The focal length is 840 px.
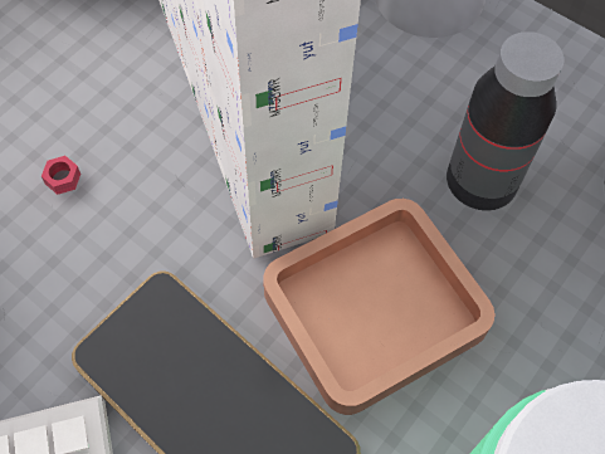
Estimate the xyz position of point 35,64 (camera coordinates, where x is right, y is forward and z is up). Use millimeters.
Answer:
(-177, 543, 107)

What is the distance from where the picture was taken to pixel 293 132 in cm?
38.0

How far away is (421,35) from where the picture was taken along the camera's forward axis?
0.558 metres

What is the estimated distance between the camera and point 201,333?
45.4 centimetres

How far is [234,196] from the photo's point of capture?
0.480 meters

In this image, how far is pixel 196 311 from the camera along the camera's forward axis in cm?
46.0

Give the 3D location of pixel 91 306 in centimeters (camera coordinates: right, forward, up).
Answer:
(-11.8, 46.9, -4.4)

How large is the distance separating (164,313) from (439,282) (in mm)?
154

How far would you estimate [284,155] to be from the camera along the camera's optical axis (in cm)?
39.4

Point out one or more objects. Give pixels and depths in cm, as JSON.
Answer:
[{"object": "tray", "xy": [376, 304], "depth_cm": 46.9}, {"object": "nut", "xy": [57, 167], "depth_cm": 50.3}, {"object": "phone", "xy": [218, 410], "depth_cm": 43.6}]

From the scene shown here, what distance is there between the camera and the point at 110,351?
44.9 cm

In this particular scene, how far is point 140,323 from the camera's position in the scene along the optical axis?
456 millimetres
